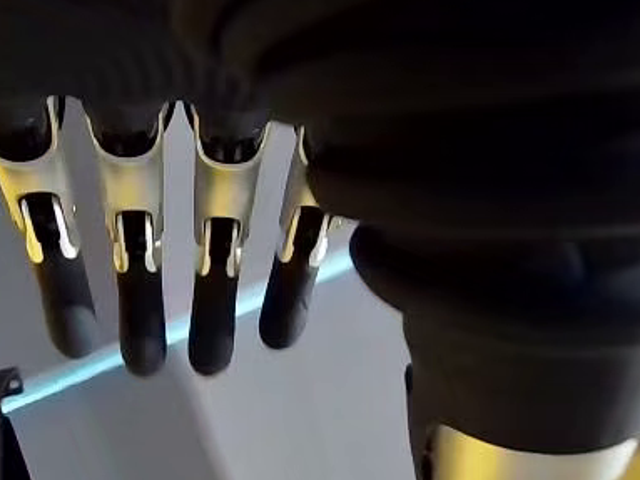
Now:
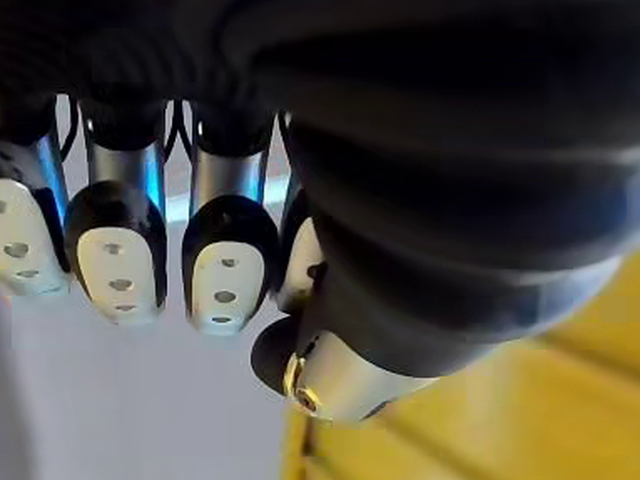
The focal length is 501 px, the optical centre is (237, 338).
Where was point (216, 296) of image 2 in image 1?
moved
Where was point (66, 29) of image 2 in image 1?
on the gripper
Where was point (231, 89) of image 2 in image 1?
on the gripper
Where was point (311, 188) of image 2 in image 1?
on the gripper
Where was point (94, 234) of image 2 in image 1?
moved
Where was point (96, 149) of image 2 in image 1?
on the gripper
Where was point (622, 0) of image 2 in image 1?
on the gripper
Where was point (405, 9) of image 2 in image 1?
on the gripper
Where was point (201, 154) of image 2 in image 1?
on the gripper
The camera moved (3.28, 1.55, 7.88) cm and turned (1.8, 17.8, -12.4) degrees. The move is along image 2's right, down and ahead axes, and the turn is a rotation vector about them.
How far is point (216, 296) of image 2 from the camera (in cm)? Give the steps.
Same point in image 1: it moved, so can't triangulate
Estimated depth ≈ 11.2 cm
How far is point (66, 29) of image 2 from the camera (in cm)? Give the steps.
Same point in image 1: it moves with the camera, so can't triangulate
Estimated depth ≈ 5.5 cm
